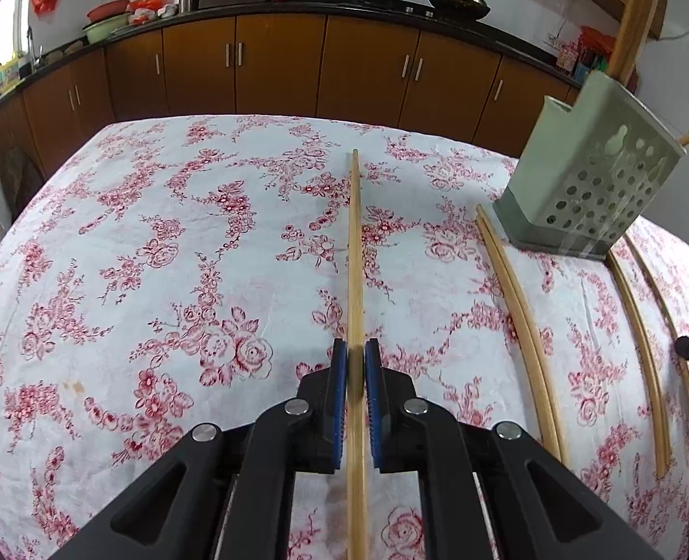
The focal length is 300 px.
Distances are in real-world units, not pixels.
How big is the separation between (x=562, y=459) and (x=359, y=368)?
0.112 m

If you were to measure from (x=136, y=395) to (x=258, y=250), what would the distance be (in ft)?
0.323

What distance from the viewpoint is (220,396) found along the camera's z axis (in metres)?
0.108

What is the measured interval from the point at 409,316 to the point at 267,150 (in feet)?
0.563

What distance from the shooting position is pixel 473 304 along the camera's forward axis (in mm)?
153

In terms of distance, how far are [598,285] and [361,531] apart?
239mm

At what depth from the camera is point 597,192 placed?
0.144 meters

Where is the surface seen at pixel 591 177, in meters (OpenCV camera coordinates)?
(0.159, -0.065, 0.135)

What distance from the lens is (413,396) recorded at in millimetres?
85

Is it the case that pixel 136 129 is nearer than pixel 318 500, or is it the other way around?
pixel 318 500

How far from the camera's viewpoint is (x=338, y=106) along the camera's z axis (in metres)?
1.135

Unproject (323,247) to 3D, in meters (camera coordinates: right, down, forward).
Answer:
(-0.012, -0.018, 0.165)

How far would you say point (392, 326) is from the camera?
13.9 centimetres

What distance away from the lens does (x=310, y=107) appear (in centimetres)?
114.1

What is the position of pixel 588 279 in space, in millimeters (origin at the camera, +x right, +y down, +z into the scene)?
(194, 0, 181)

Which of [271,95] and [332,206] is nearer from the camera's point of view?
[332,206]

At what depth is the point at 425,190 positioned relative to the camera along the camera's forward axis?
213mm

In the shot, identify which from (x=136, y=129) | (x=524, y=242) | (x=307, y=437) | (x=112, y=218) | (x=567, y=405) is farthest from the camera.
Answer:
(x=136, y=129)

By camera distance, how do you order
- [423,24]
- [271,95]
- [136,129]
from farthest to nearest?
[271,95], [423,24], [136,129]

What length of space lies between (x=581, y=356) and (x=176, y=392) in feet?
0.716

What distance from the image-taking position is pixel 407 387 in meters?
0.090

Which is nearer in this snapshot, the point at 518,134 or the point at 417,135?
the point at 417,135

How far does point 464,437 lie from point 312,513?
0.208 ft
